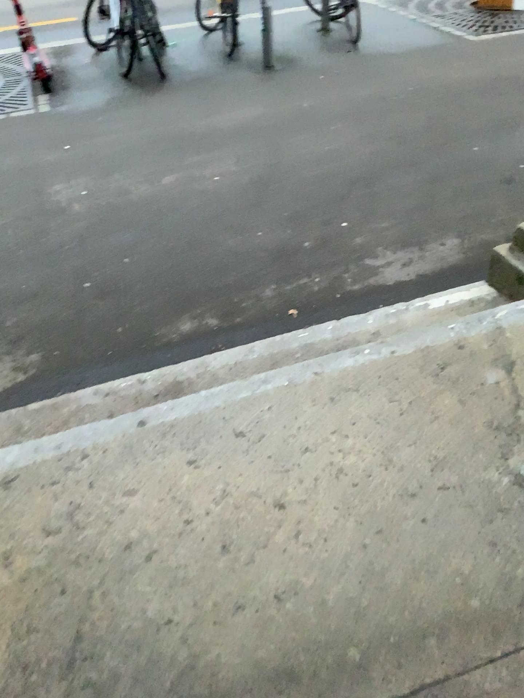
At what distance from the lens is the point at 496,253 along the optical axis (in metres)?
2.26

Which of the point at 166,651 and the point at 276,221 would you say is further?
the point at 276,221

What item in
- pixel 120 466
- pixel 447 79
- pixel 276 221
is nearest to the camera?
pixel 120 466

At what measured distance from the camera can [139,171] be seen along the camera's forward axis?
3.65m

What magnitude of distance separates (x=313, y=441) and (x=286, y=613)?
482mm

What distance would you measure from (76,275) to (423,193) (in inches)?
73.8

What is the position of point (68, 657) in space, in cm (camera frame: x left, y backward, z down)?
(40, -121, 66)

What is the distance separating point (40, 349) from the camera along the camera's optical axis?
2.31 meters

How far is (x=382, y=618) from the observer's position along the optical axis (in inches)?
47.9

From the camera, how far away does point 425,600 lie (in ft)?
4.06

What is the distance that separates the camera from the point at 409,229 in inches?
113

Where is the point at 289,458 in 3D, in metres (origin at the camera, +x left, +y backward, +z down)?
(-0.08, -1.56, 0.32)

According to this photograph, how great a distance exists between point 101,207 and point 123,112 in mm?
1742

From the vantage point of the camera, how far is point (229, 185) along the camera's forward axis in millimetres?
3393

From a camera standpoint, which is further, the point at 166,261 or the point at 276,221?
the point at 276,221

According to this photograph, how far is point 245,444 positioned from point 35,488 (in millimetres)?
578

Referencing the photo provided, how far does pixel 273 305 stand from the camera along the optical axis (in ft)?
8.00

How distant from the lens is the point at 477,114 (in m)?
4.03

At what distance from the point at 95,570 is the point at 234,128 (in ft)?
11.5

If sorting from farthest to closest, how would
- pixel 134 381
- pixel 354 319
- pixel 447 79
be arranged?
1. pixel 447 79
2. pixel 354 319
3. pixel 134 381

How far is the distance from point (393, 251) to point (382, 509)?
158cm

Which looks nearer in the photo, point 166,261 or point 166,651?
point 166,651

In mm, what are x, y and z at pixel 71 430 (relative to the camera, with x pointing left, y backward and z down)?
(574, -1743, 270)
